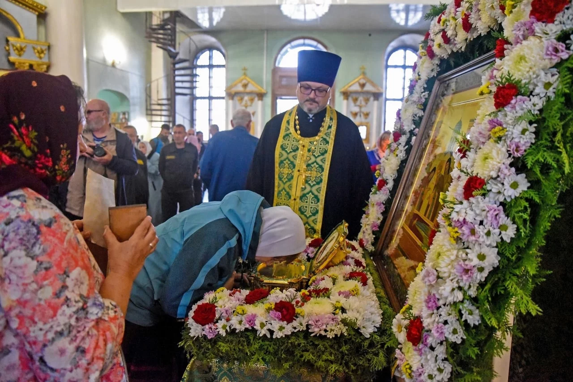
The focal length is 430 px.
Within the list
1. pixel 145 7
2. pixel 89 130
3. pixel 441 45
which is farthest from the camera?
pixel 145 7

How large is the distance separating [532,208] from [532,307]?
24 centimetres

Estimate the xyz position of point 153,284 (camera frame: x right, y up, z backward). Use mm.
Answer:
(-564, -398, -1829)

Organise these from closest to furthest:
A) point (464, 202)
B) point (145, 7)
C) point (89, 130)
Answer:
point (464, 202) → point (89, 130) → point (145, 7)

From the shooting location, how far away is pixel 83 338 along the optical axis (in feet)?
3.32

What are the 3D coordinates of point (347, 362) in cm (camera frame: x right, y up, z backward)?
(21, -58, -145)

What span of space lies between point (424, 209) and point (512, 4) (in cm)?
89

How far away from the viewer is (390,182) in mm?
2381

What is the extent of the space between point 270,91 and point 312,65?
35.4 ft

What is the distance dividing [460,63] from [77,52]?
8.38 metres

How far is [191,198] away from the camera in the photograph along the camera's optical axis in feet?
19.3

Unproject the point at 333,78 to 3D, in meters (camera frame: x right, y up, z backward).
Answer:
(0.36, 0.85, -3.26)

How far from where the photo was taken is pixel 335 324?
1473 millimetres

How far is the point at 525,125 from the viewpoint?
1.03 metres

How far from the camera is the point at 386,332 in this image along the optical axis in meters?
1.49

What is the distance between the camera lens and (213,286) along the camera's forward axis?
179 cm

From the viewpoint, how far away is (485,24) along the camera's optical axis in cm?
134

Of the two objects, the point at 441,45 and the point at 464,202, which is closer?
the point at 464,202

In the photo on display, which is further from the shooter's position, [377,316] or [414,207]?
[414,207]

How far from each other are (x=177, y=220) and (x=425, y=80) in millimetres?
1378

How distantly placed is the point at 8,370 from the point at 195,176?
554cm

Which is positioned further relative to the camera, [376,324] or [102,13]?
[102,13]

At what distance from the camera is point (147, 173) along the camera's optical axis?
205 inches
